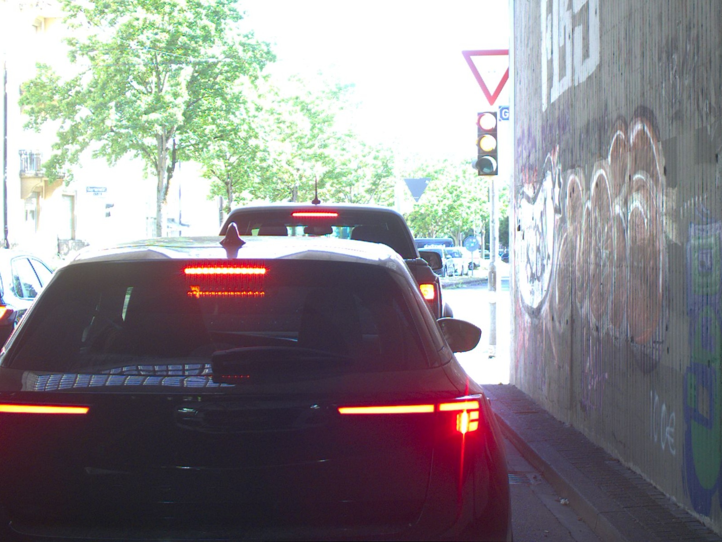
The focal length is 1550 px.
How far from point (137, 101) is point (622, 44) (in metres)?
45.4

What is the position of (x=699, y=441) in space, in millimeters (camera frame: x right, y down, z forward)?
(1775, 888, 8111)

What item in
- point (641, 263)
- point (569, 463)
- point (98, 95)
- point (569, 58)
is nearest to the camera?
point (641, 263)

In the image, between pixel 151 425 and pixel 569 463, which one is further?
pixel 569 463

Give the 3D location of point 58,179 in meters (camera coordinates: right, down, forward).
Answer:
(-12.51, -3.76, 64.10)

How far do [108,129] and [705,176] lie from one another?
50493mm

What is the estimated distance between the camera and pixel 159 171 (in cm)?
6750

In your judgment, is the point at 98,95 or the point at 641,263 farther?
the point at 98,95

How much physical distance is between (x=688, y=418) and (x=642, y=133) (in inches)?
83.4

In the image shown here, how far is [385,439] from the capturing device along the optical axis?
4.48 meters

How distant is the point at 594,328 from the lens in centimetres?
1144

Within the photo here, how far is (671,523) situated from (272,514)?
415 centimetres

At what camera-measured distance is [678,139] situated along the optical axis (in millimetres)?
8538

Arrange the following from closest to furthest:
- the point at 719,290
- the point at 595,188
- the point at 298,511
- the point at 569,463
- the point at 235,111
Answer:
the point at 298,511
the point at 719,290
the point at 569,463
the point at 595,188
the point at 235,111

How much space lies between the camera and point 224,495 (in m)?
4.27

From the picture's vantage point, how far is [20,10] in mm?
60645

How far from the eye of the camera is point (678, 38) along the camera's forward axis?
28.2ft

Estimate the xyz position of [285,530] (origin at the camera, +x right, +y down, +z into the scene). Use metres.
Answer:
(-0.21, 0.72, 4.33)

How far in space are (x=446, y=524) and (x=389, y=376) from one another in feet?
1.51

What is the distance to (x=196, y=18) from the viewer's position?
56052mm

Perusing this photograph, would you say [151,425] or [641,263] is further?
[641,263]

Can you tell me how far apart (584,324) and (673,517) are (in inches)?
153

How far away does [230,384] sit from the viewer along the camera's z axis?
448cm
